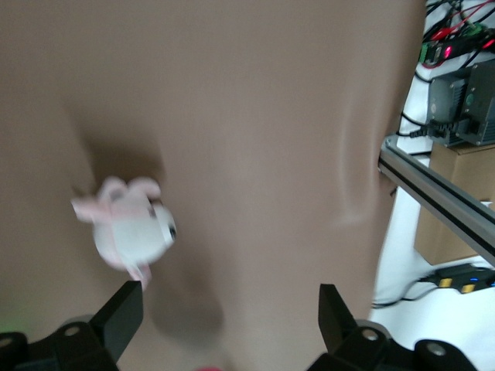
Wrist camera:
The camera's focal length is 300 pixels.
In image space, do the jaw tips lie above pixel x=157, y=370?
yes
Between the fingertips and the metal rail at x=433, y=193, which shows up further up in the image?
the metal rail at x=433, y=193
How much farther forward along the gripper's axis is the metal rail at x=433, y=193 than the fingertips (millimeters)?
246
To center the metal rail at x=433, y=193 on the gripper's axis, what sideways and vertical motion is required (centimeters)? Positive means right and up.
(26.1, 3.4)
